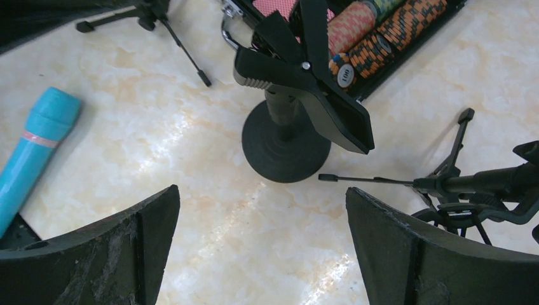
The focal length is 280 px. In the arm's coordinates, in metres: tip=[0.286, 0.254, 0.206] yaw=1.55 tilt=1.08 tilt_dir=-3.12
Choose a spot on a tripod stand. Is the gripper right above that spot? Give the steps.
Tripod stand: at (494, 187)
Spot straight below the gripper: (276, 203)
Gap right in the picture ≈ 0.153 m
Gap up in the picture ≈ 0.005 m
Picture right, in the arm's axes = (cos(yaw), sin(yaw)) = (cos(1.55), sin(1.55)) = (0.021, 1.000)
Picture up, in the arm's axes = (-sin(yaw), cos(yaw)) = (-1.000, 0.021)
Move = gap right · picture right + gap up · picture up = 0.153 · (0.021, 1.000) + 0.005 · (-1.000, 0.021) = (-0.002, 0.153) m
Target = tip + move = (0.286, 0.254) + (-0.002, 0.153) = (0.284, 0.407) m
Distance to move = √((-0.002)² + 0.153²) = 0.153 m
Lined up (within 0.02 m)? 0.153 ≥ 0.02, so no
